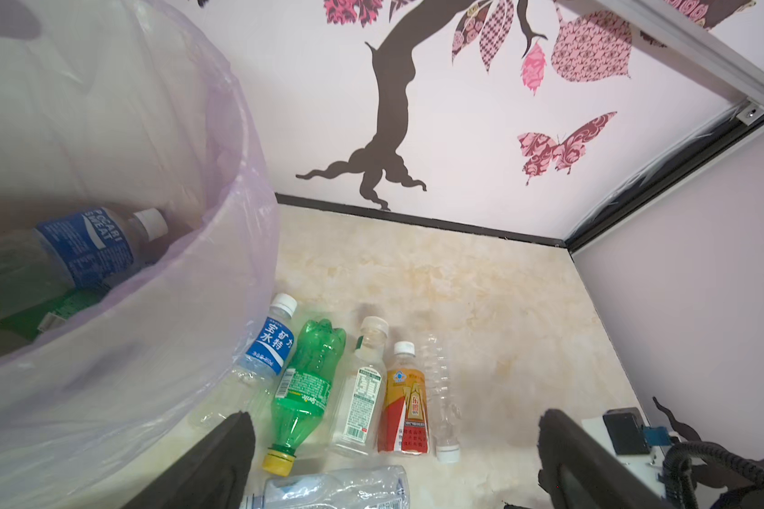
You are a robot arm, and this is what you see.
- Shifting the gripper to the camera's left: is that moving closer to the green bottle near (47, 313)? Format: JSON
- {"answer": "yes"}
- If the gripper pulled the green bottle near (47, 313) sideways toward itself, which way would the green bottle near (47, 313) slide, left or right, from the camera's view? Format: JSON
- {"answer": "right"}
